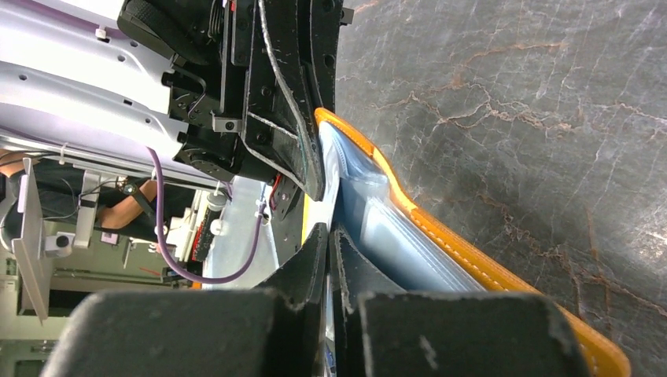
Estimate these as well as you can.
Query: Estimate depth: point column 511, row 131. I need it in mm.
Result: About 179 mm.
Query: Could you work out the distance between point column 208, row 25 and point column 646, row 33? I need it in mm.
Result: About 253 mm.
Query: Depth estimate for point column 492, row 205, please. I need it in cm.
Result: About 18.0 cm.
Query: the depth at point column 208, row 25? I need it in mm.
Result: About 251 mm.
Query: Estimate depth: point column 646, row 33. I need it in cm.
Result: About 13.5 cm.
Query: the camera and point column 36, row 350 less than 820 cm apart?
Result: Yes.
